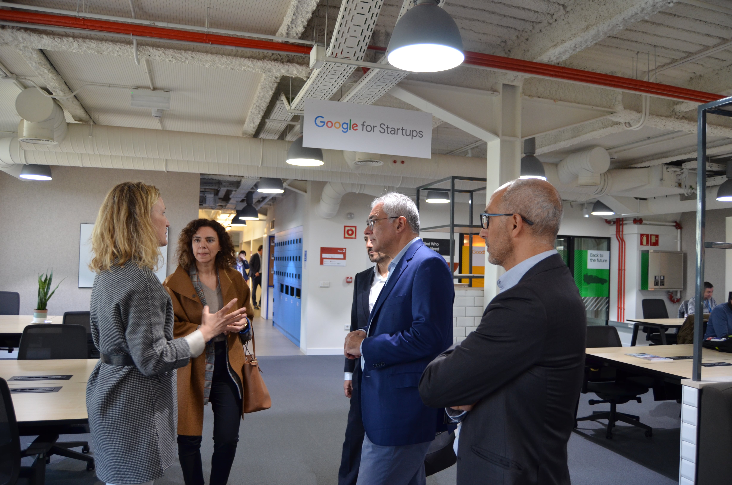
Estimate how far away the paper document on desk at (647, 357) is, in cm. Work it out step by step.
Edge pixels: (629, 353), (671, 361)
Physical span ≈ 35.6 cm
Span in the image = √((671 - 629)² + (361 - 353)²) = 43 px
Focal length ≈ 500 px
Distance = focal length · physical span / span in the image = 500 · 35.6 / 43 = 414.0 cm
